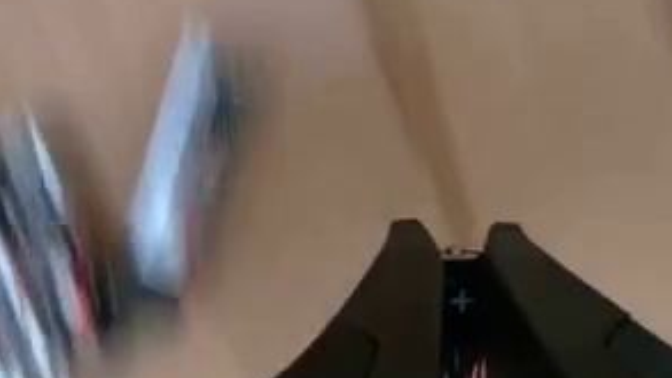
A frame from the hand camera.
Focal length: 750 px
What's the range from the camera to the spot at <645, 315>?
13.3 cm.
Depth of the spot at <666, 255> from the viewer?
12.9 cm.
From the camera, how far is the spot at <260, 58>?
13.0 cm.
